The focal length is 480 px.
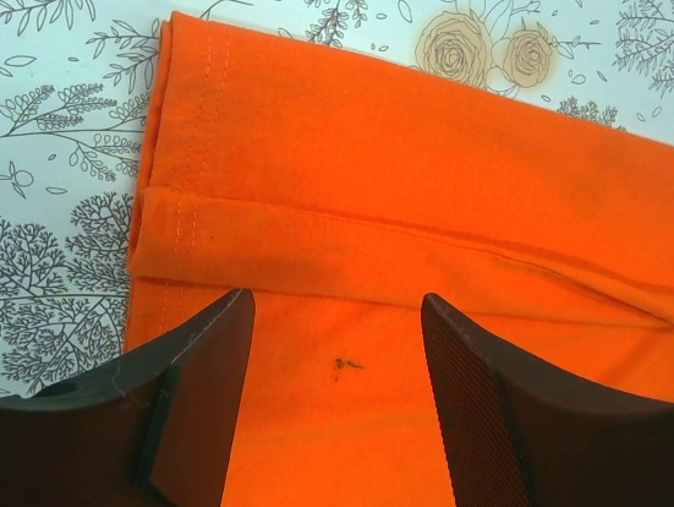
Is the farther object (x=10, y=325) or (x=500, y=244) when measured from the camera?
(x=500, y=244)

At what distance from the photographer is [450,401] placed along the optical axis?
107 millimetres

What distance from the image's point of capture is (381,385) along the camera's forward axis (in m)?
0.23

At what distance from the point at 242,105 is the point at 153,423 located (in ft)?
0.42

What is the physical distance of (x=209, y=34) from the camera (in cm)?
15.9

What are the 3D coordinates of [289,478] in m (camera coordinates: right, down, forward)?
(-0.023, 0.107, 0.231)

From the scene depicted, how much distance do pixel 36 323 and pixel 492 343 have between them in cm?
16.6

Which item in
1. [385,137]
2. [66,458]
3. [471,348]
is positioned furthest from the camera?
[385,137]

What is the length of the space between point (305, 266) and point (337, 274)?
0.049 feet

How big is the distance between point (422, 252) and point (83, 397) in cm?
16.5

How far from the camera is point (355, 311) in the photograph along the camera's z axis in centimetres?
22.2

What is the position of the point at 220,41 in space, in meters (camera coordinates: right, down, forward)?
(-0.039, -0.072, 0.161)

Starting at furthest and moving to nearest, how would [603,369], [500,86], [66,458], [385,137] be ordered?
1. [603,369]
2. [500,86]
3. [385,137]
4. [66,458]

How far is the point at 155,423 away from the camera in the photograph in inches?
2.90

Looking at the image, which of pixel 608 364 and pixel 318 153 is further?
pixel 608 364

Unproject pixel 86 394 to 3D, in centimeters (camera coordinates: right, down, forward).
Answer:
(-3.7, 2.1, 7.0)

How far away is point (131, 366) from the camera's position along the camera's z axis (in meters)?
0.09

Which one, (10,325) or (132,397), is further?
(10,325)

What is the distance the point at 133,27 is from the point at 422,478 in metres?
0.25

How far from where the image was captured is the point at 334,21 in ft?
0.63

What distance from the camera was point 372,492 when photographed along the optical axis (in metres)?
0.25

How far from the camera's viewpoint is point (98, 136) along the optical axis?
0.17m

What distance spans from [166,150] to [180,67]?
29 millimetres
